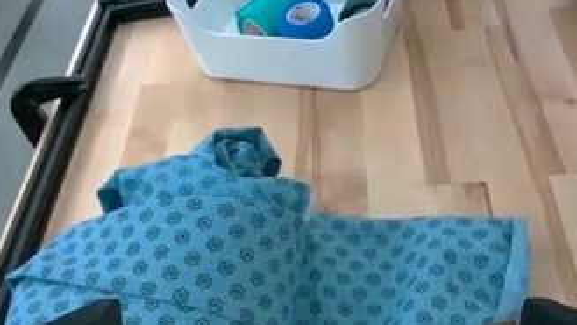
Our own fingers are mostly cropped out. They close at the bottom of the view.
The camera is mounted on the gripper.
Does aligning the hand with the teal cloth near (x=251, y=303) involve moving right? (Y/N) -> N.
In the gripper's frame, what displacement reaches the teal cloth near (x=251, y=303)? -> 2.3 cm to the left, 10.2 cm down, 19.6 cm forward.
